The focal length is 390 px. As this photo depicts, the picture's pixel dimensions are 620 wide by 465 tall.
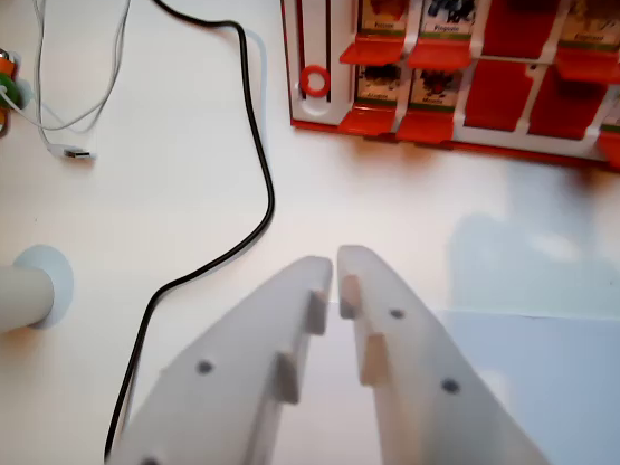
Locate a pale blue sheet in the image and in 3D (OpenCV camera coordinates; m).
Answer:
(561, 368), at (0.131, 0.071, 0.209)

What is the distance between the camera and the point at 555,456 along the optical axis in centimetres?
20.4

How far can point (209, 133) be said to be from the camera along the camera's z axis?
28.7 cm

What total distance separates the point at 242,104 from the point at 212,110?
0.082 feet

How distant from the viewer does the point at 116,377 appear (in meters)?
0.284

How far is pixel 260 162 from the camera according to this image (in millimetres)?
262

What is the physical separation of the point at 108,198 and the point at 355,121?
0.683 ft

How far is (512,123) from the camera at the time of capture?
20.9 cm

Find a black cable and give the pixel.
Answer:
[264,165]

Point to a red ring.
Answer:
(315, 78)

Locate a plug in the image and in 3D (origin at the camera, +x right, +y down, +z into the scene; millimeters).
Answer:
(75, 153), at (-191, -64, 308)

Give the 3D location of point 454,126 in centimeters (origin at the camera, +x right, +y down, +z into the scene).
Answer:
(8.2, -6.0, 22.1)

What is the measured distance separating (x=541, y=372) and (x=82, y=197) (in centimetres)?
34.1

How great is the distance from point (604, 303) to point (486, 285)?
2.23 inches

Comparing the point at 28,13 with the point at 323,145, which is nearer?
the point at 323,145

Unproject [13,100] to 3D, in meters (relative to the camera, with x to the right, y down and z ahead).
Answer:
(-0.269, -0.121, 0.340)

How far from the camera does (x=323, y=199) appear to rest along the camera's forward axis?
0.256 metres

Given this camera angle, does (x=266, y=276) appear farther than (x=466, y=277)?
Yes

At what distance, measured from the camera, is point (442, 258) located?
0.232 m

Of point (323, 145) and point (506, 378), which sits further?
point (323, 145)

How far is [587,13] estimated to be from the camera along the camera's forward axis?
0.554 ft
